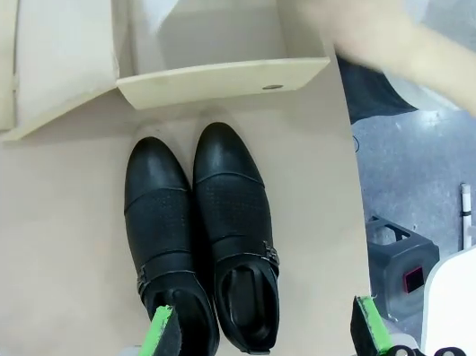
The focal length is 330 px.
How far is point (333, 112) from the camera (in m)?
0.420
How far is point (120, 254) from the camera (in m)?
0.399
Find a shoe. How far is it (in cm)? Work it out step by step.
Location: (227, 182)
Opposite edges: (216, 123), (261, 353)
Size in pixels = sqrt((261 - 216)**2 + (353 - 123)**2) = 234 px
Actual size ~ 26.7 cm
Depth = focal length * actual size / size in pixels = 330 * 26.7 / 234 = 37.7 cm
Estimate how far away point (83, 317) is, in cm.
39.8
